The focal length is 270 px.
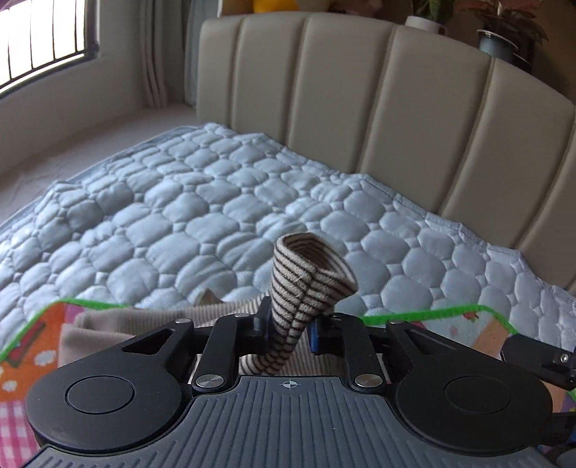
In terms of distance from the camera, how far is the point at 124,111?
1.15 metres

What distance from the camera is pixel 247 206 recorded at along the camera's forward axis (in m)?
0.43

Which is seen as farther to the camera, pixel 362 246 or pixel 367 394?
pixel 362 246

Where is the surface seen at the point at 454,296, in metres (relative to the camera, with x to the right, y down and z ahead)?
(0.237, 0.086, 0.330)

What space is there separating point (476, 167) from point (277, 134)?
17.41 inches

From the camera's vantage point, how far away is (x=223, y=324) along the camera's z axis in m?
0.09

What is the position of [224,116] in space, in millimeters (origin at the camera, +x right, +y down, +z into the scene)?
(-180, -333, 675)

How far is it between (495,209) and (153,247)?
0.57m

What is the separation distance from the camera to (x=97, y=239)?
342mm

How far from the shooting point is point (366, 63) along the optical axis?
411 mm

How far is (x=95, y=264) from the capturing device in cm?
30.9

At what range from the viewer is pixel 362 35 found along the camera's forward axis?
385 millimetres

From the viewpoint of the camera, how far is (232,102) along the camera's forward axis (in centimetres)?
63.6

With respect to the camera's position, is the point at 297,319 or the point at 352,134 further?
the point at 352,134

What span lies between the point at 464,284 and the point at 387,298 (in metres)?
0.15

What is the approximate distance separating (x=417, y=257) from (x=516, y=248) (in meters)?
0.25

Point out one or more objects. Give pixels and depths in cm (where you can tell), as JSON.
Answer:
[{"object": "quilted mattress cover", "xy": [180, 216], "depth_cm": 39.3}, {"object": "striped garment", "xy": [306, 288]}, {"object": "colourful play mat", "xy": [36, 338]}, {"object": "padded headboard", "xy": [396, 108], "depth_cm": 42.4}]

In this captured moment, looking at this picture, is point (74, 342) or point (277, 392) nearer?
point (277, 392)
